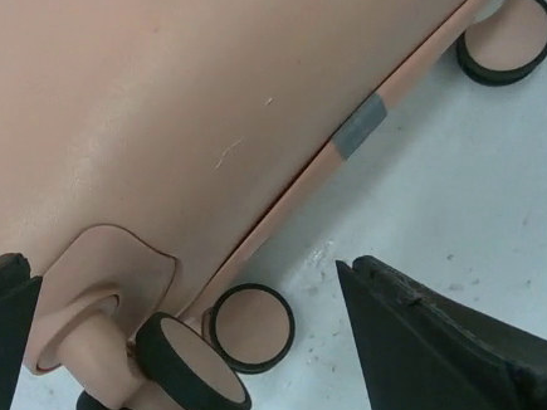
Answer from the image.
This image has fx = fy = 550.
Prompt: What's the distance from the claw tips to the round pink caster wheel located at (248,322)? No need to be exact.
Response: 21 cm

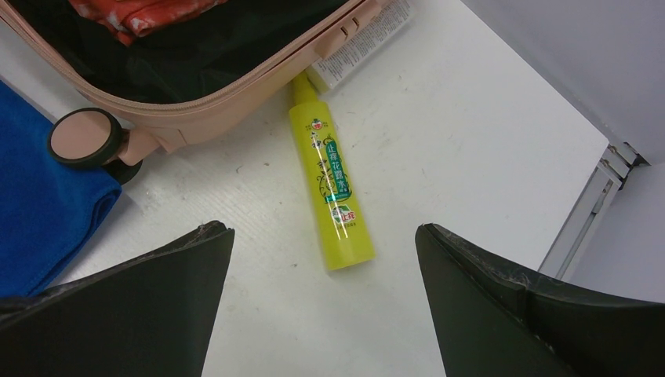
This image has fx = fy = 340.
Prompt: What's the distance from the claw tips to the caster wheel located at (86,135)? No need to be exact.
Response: 23 cm

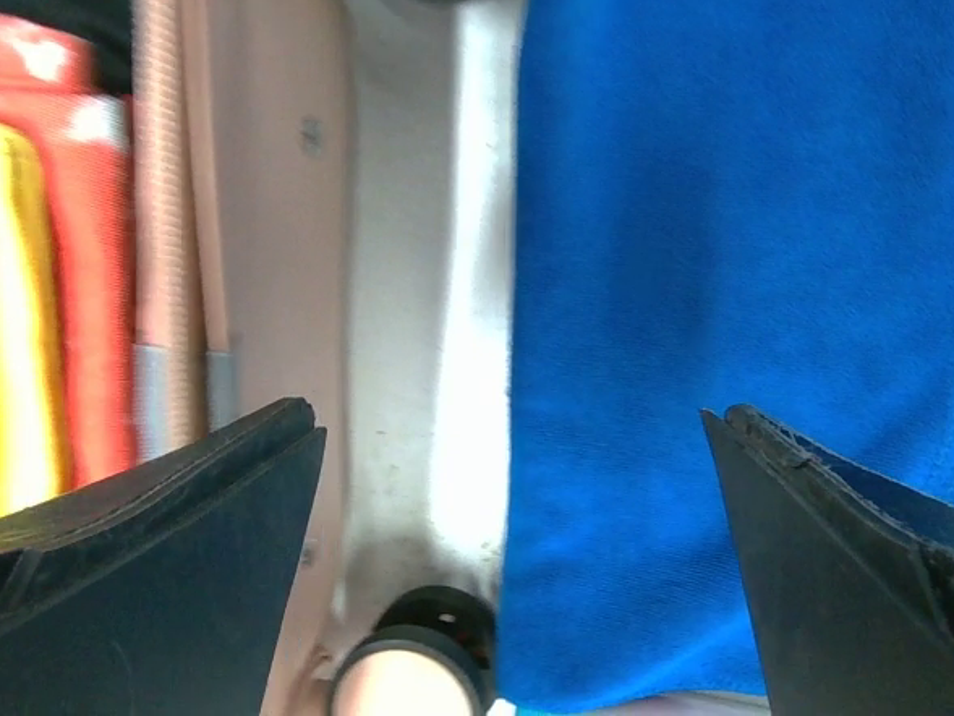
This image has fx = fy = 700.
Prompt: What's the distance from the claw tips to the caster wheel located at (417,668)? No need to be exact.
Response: 12 cm

